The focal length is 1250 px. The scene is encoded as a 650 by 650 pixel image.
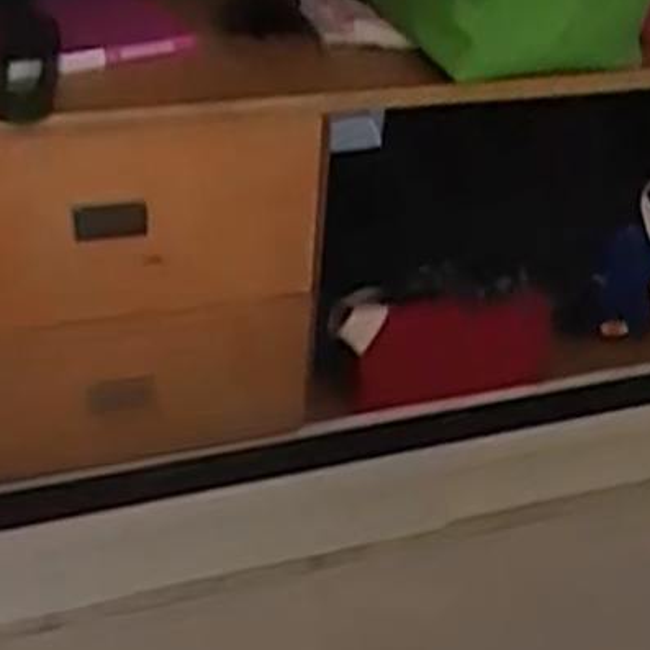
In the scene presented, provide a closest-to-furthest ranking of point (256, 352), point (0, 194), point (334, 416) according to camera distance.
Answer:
point (0, 194)
point (256, 352)
point (334, 416)

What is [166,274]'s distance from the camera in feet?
4.07

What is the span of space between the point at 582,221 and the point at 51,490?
0.71 metres

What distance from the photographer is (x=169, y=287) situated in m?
1.25

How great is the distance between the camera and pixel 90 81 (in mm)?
1188

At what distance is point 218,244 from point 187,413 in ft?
0.66

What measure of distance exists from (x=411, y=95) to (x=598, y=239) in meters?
0.38

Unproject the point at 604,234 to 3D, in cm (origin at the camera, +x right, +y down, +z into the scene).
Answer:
(35.2, -11.3, 156.8)

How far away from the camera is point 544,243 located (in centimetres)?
153.2

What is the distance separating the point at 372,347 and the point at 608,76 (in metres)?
0.41

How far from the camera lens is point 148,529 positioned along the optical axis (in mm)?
1379

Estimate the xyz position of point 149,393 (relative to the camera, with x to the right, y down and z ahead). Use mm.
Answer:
(-183, 73, 1324)

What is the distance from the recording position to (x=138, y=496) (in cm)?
137.9

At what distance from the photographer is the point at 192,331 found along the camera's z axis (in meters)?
1.29

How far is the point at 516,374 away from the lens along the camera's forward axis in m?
1.54

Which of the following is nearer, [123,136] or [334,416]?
[123,136]

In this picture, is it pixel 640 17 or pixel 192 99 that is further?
pixel 640 17

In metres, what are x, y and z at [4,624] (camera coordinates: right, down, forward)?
(-0.346, 0.324, 1.352)

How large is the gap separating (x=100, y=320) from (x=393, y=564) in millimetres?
472

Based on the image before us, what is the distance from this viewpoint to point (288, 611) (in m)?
1.45

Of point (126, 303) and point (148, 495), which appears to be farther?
point (148, 495)

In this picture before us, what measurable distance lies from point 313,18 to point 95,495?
573 mm

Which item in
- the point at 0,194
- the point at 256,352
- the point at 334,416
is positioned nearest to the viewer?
the point at 0,194
